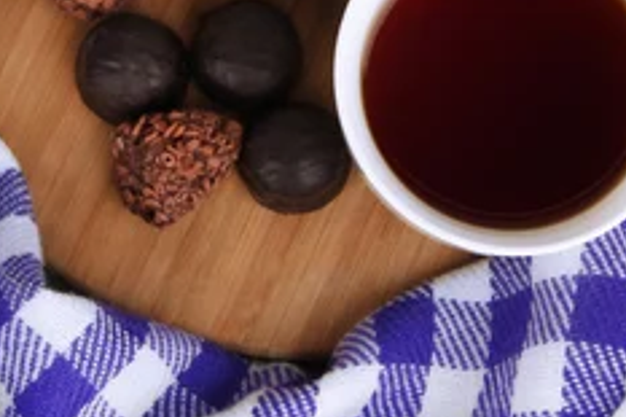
How far does the camera sit from the wooden serving board seen at (237, 238)? About 703 mm.
How far does the camera sit from the round chocolate candy seen at (245, 55)? About 686 mm.
How far does the camera sit from the cocoa-dusted truffle seen at (173, 162)? About 674 mm.
How far does the camera sit from the point at (436, 60)? About 673 mm.
How far does the camera sit from the point at (1, 125)? About 711 mm.
